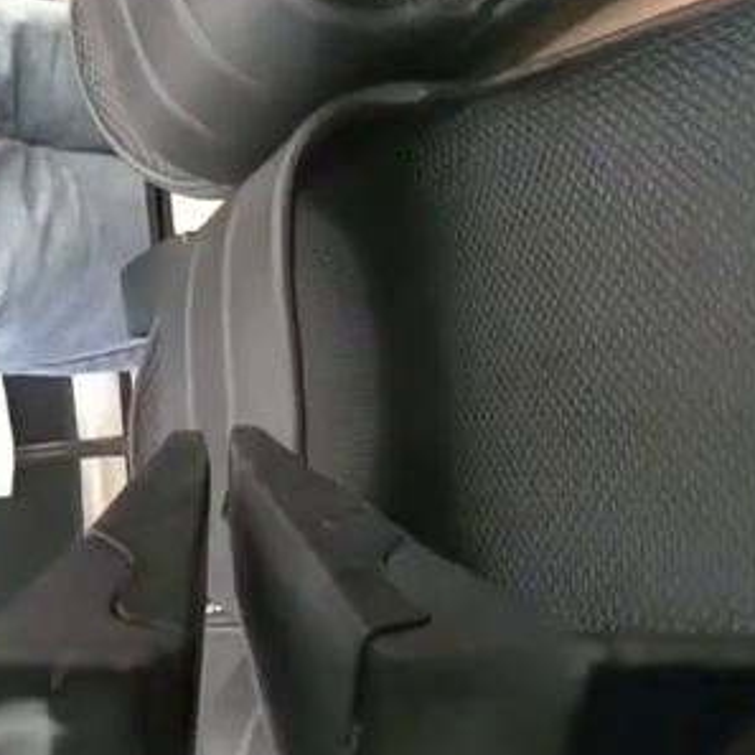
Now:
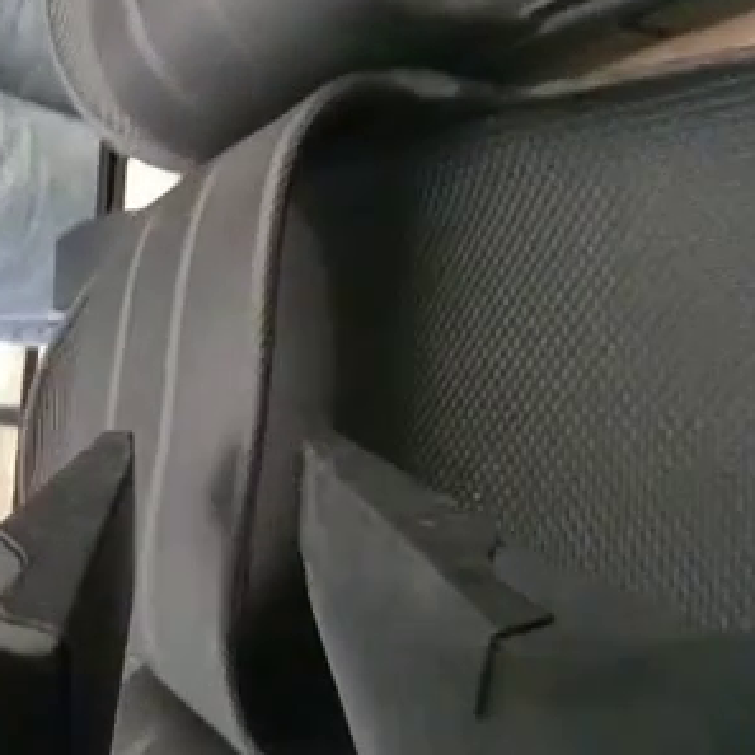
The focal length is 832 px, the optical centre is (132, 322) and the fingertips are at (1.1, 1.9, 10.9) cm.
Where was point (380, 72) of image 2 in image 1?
[354, 93]
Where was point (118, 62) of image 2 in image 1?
[143, 110]
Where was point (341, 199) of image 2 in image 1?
[357, 196]
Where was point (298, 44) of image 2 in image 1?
[291, 77]
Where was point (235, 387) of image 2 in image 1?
[277, 387]
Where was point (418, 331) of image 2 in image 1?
[442, 305]
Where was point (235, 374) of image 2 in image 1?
[275, 375]
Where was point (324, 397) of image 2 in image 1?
[364, 381]
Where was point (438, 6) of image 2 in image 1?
[396, 21]
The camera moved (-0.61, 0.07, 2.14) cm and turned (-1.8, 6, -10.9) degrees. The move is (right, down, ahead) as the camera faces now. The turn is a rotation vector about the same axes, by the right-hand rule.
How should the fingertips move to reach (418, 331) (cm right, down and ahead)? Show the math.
Match in image 1: (442, 305)
Lens distortion: small
With the camera's turn undone = (442, 305) rotated by (1.8, -6, 10.9) degrees = (347, 329)
Shift in x = 347 - 418 = -71 px
Pixels from centre = 347 - 132 = 215 px
Depth = (focal length * move right - pixels from centre * move ahead) / shift = (832 * (-0.61) - 215 * 2.14) / (-71) = (-507.52 - 460.1) / (-71) = -967.62 / (-71) = 13.6 cm
Right of the camera = (x - centre x) * depth / focal length = (418 - 132) * 13.6 / 832 = 4.7 cm
Down from the camera = (y - centre y) * depth / focal length = (331 - 322) * 13.6 / 832 = 0.1 cm
From the fingertips = (right, down, depth) - fingertips = (4.7, 0.1, 13.6) - (1.1, 1.9, 10.9) = (3.6, -1.8, 2.7) cm
Between the fingers? no
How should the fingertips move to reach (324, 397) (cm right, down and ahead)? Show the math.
Match in image 1: (364, 381)
Lens distortion: small
With the camera's turn undone = (364, 381) rotated by (1.8, -6, 10.9) degrees = (260, 387)
Shift in x = 260 - 324 = -64 px
Pixels from centre = 260 - 132 = 128 px
Depth = (focal length * move right - pixels from centre * move ahead) / shift = (832 * (-0.61) - 128 * 2.14) / (-64) = (-507.52 - 273.92) / (-64) = -781.44 / (-64) = 12.2 cm
Right of the camera = (x - centre x) * depth / focal length = (324 - 132) * 12.2 / 832 = 2.8 cm
Down from the camera = (y - centre y) * depth / focal length = (397 - 322) * 12.2 / 832 = 1.1 cm
From the fingertips = (right, down, depth) - fingertips = (2.8, 1.1, 12.2) - (1.1, 1.9, 10.9) = (1.7, -0.8, 1.3) cm
Between the fingers? maybe
